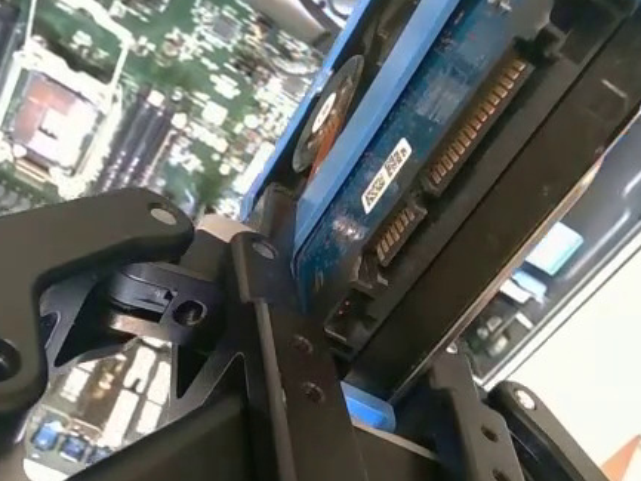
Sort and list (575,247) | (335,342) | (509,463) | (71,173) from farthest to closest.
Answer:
(71,173) → (575,247) → (335,342) → (509,463)

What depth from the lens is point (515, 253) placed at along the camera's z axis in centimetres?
9.5

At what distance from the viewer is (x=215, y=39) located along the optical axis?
39.8cm

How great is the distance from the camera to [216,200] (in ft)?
1.469

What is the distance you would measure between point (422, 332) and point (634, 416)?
58.3 centimetres

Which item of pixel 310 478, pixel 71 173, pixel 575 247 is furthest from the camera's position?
pixel 71 173

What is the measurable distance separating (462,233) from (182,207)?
37.5 cm

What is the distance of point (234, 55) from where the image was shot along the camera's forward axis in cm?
40.3

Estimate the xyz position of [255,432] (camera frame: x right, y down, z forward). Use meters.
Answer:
(-0.009, 0.025, 0.076)

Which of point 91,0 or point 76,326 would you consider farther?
point 91,0

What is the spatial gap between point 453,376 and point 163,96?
357mm

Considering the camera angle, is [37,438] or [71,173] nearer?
[37,438]

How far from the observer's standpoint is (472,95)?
94 millimetres

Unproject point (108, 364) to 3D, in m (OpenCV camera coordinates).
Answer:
(-0.171, 0.101, 0.464)

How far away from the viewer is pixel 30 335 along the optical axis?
0.223ft

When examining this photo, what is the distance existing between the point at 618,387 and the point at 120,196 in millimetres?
582

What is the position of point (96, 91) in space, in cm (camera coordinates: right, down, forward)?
(-15.6, -10.4, 41.0)

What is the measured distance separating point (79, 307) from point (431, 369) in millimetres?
62

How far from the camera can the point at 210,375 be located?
9.6 cm

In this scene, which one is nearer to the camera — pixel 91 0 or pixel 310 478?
pixel 310 478

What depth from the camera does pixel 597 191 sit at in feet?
1.144

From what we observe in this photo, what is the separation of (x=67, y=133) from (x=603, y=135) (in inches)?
16.15

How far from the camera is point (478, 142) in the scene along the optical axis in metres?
0.094
